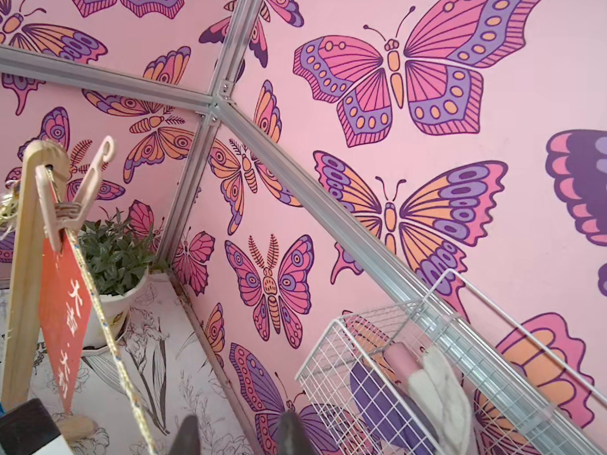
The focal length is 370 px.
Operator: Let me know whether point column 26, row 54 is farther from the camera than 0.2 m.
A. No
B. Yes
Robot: B
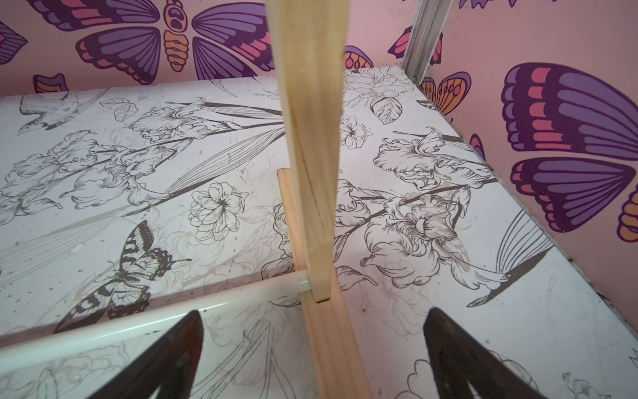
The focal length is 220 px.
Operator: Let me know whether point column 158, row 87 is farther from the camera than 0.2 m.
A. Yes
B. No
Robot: A
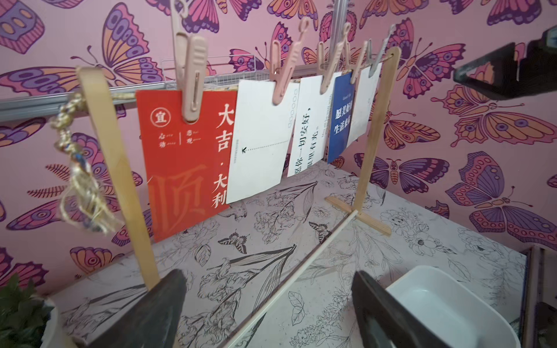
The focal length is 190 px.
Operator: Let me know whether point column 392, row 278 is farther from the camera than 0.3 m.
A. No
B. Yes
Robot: B
